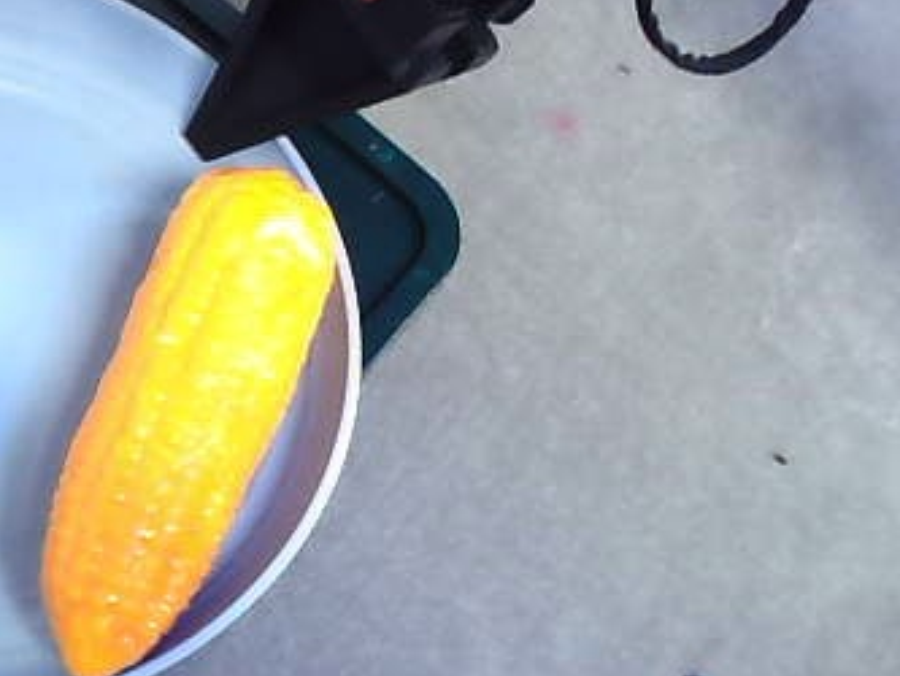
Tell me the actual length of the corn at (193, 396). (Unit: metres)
0.133 m

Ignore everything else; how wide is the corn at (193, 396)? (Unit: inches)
1.7 in

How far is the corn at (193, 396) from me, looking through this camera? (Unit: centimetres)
29.0 cm

